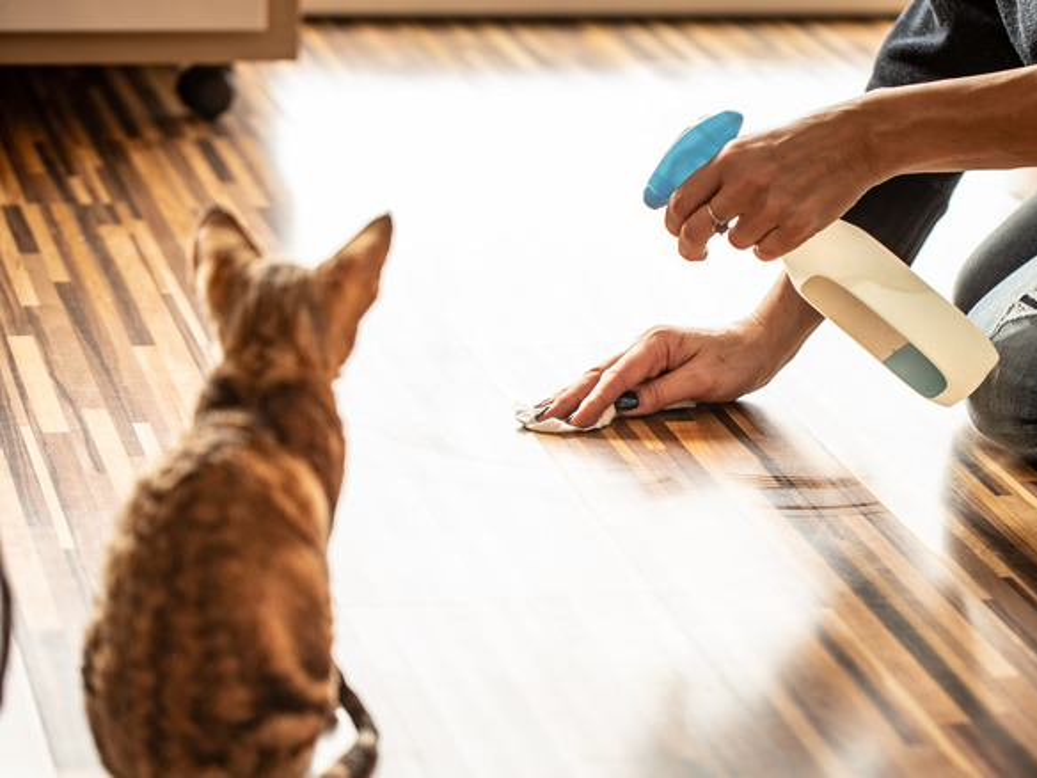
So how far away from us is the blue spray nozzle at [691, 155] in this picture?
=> 5.3 ft
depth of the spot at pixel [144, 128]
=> 7.7 ft
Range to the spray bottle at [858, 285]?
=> 5.7 ft
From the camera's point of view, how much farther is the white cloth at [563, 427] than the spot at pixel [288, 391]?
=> 1.6 ft
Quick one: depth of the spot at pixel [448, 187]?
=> 7.4 ft
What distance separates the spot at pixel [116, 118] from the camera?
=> 7.8 ft
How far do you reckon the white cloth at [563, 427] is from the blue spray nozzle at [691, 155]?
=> 0.9 ft
